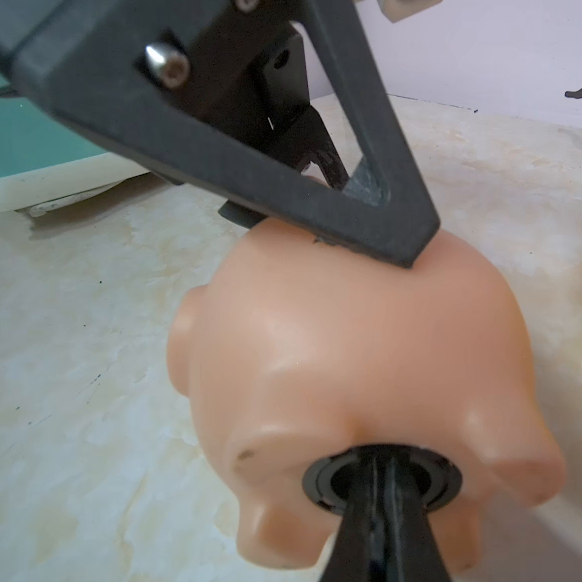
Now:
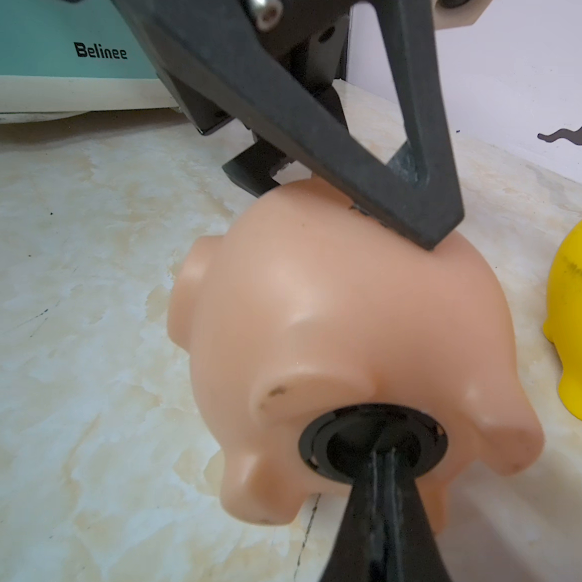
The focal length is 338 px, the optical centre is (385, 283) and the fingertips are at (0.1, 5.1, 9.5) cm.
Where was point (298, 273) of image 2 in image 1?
[265, 321]
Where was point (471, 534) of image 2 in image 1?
[536, 561]
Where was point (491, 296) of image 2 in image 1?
[494, 301]
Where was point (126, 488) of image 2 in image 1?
[172, 546]
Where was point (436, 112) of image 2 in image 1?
[385, 119]
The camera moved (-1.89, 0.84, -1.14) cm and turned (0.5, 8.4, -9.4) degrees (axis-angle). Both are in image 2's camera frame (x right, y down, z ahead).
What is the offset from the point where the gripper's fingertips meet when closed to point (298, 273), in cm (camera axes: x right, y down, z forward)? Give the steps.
Same point in image 1: (265, 321)
Lens distortion: small
Corrected for the turn = (265, 321) rotated by (-0.5, -8.4, 9.4) degrees = (200, 301)
Disparity in x = 200 − 298 = -98 px
Pixels from centre = 200 − 385 = -185 px
Depth = (focal length × move right − pixels from centre × move ahead) / disparity = (338 × (-1.89) − (-185) × (-1.14)) / (-98) = (-638.82 − 210.9) / (-98) = -849.72 / (-98) = 8.7 cm
Right of the camera = (x − centre x) × depth / focal length = (298 − 385) × 8.7 / 338 = -2.2 cm
Down from the camera = (y − centre y) × depth / focal length = (273 − 283) × 8.7 / 338 = -0.3 cm
From the fingertips = (right, down, depth) − fingertips = (-2.2, -0.3, 8.7) − (0.1, 5.1, 9.5) = (-2.3, -5.4, -0.8) cm
Between the fingers? no
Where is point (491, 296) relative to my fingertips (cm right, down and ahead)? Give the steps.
Same point in image 1: (494, 301)
Lens distortion: small
Corrected for the turn = (494, 301) rotated by (-0.5, -8.4, 9.4) degrees = (437, 316)
Disparity in x = 437 − 491 = -54 px
Pixels from centre = 437 − 385 = 52 px
Depth = (focal length × move right − pixels from centre × move ahead) / disparity = (338 × (-1.89) − 52 × (-1.14)) / (-54) = (-638.82 − (-59.28)) / (-54) = -579.54 / (-54) = 10.7 cm
Right of the camera = (x − centre x) × depth / focal length = (491 − 385) × 10.7 / 338 = 3.4 cm
Down from the camera = (y − centre y) × depth / focal length = (296 − 283) × 10.7 / 338 = 0.4 cm
From the fingertips = (right, down, depth) − fingertips = (3.4, 0.4, 10.7) − (0.1, 5.1, 9.5) = (3.3, -4.7, 1.2) cm
Between the fingers? no
